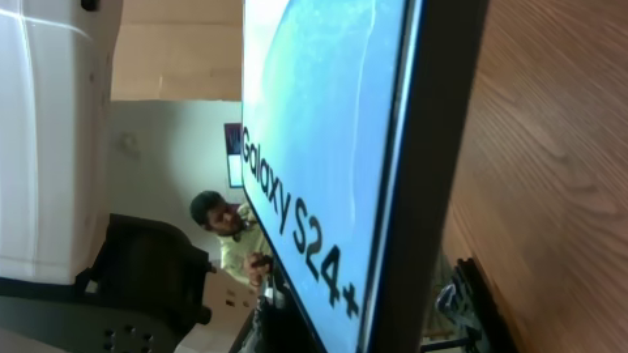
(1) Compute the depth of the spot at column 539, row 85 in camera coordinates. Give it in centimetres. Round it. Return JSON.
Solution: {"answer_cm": 39}
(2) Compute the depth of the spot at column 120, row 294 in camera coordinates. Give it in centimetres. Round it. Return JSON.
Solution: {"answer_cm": 28}
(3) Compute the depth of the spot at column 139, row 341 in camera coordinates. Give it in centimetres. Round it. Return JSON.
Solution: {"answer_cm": 28}
